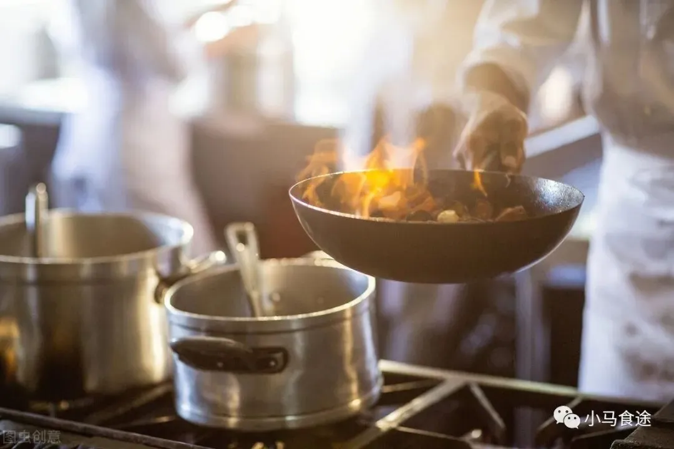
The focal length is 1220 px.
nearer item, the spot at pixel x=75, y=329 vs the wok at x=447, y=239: wok at x=447, y=239
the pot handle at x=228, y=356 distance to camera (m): 1.3
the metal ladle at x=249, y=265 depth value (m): 1.5
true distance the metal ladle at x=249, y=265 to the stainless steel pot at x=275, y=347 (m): 0.2
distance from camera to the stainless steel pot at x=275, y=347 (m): 1.3
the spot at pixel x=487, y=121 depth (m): 1.4
